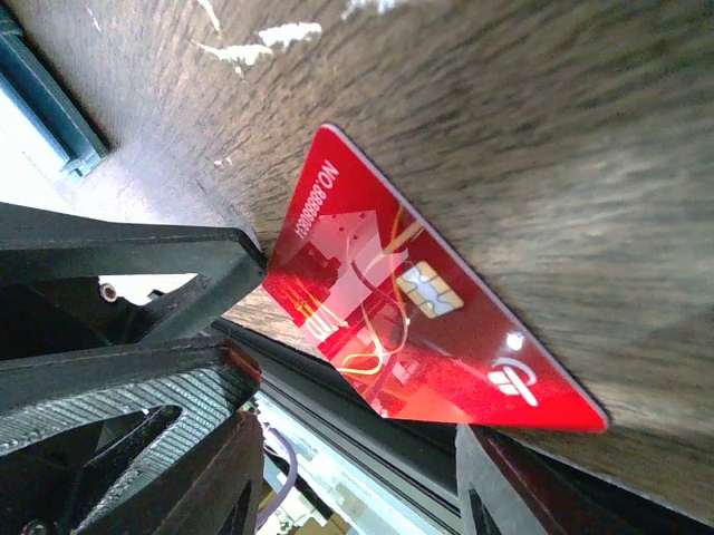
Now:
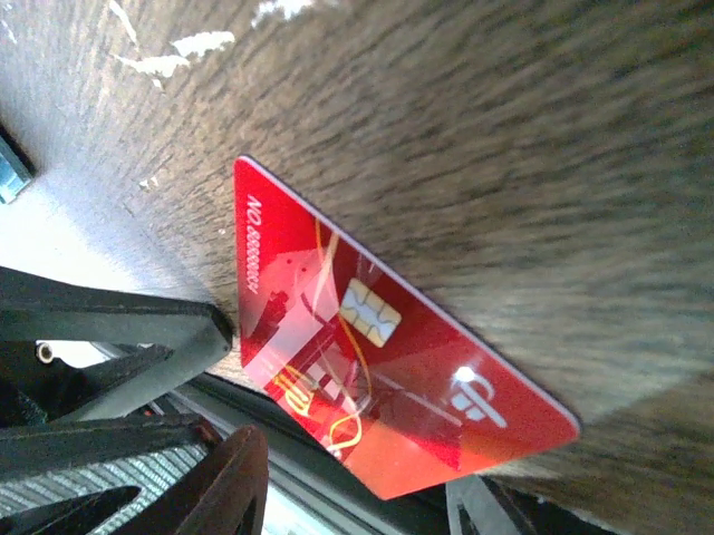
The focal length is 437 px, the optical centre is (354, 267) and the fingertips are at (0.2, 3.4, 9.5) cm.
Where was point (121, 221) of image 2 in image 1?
[192, 196]
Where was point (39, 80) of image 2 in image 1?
[120, 65]
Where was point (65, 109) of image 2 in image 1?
[143, 92]
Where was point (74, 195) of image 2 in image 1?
[147, 170]
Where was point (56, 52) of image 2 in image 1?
[138, 39]
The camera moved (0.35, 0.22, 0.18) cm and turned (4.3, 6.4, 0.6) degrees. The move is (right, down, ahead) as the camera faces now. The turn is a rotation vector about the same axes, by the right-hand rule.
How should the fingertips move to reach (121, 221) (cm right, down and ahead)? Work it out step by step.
Same point in image 1: (192, 196)
Lens distortion: small, but the point shifts too little to triangulate reliably
Depth: about 12.3 cm
Right of the camera = (x - centre x) * depth / focal length = (121 - 354) * 12.3 / 437 = -6.6 cm
Down from the camera = (y - centre y) * depth / focal length = (221 - 267) * 12.3 / 437 = -1.3 cm
Offset = (right, down, depth) - fingertips = (-6.6, -1.3, 12.3) - (0.2, 3.4, 9.5) = (-6.8, -4.7, 2.8) cm
Between the fingers? no
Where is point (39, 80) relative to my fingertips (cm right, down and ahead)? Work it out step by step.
Same point in image 1: (120, 65)
Lens distortion: small
Corrected for the turn = (120, 65) rotated by (-4.3, -6.4, -0.6) degrees = (60, 94)
Parallax in x = 60 - 39 = 21 px
Pixels from centre = 60 - 354 = -294 px
Depth = (focal length * move right - pixels from centre * move ahead) / parallax = (437 * 0.35 - (-294) * 0.18) / 21 = (152.95 - (-52.92)) / 21 = 205.87 / 21 = 9.8 cm
Right of the camera: about -7.2 cm
Down from the camera: about -4.3 cm
Offset = (right, down, depth) - fingertips = (-7.2, -4.3, 9.8) - (0.2, 3.4, 9.5) = (-7.4, -7.7, 0.3) cm
Between the fingers? no
